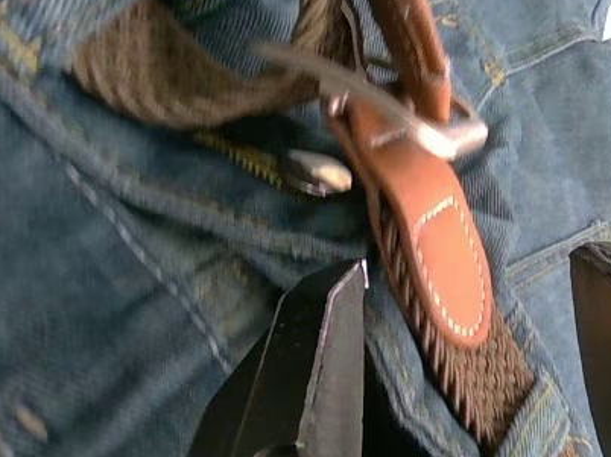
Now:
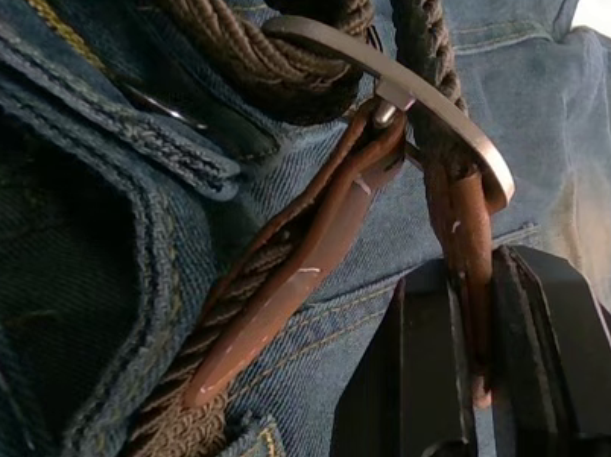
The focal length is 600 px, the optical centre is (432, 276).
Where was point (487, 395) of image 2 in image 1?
on the gripper
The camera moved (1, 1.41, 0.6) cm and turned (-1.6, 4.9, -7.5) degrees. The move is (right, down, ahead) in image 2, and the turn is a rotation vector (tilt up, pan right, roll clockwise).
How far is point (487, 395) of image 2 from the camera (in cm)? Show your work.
In image 1: it moves with the camera, so can't triangulate
Depth by eye ≈ 8.3 cm
